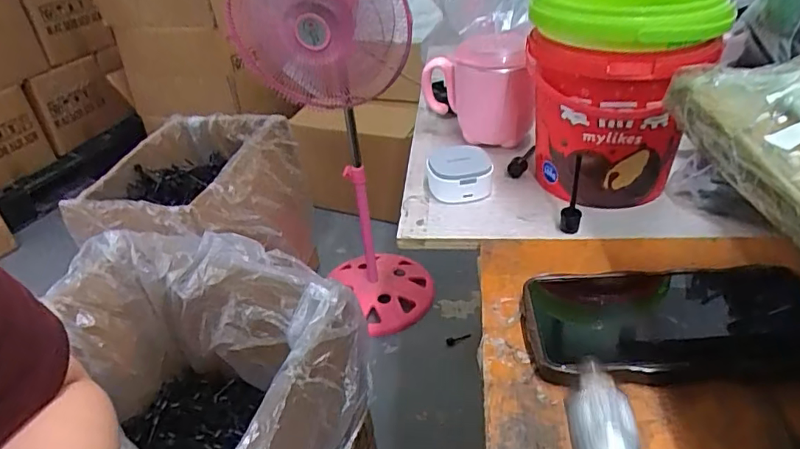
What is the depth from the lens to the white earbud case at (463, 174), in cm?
46.9
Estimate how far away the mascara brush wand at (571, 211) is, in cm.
39.8
